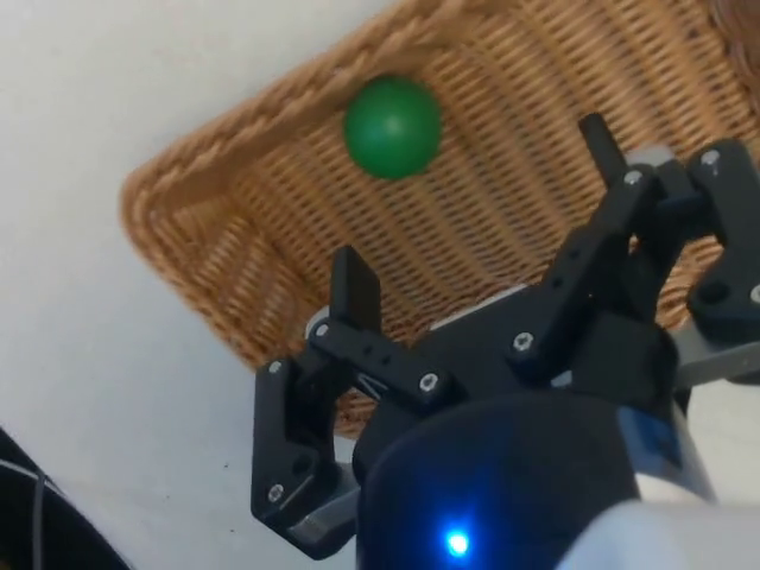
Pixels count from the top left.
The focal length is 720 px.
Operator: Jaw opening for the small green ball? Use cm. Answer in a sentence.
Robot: The real-world width of the small green ball is close to 4.1cm.
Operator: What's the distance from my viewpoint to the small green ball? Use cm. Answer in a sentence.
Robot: From the look of it, the small green ball is 29.7cm from the camera.
